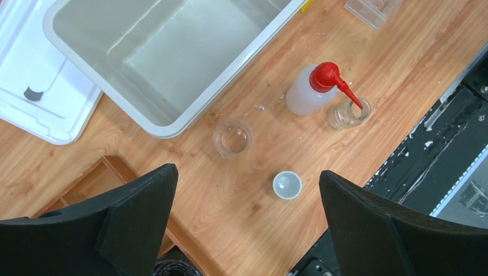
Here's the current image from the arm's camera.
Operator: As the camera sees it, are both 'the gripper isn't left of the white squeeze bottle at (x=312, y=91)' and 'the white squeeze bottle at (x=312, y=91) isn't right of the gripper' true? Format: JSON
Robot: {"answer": "no"}
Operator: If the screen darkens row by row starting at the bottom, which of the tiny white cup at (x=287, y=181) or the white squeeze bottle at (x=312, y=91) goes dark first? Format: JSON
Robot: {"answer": "the tiny white cup"}
